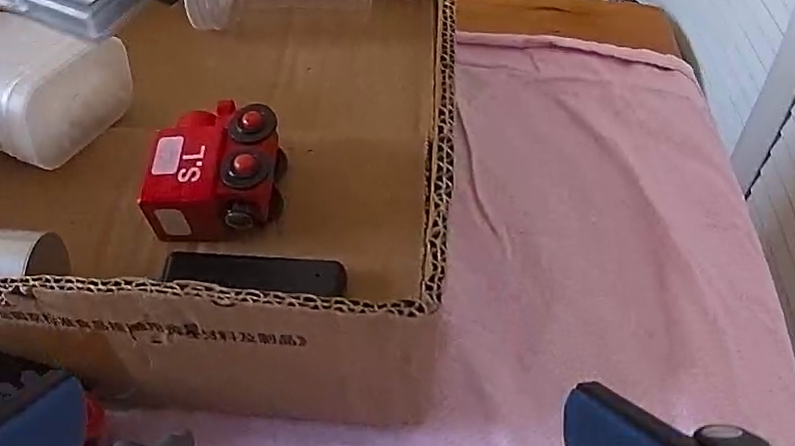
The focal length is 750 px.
Which side edge of the image, right or left, would the toy train reach if pushed sideways along the longest route out?
Right
If a pan meant to centre the toy train went the wrong way, which edge of the view would the toy train drift toward, left or right?
Left
Would the horizontal pixel coordinate of the centre be smaller than that of the cardboard box at (x=194, y=326)?
No
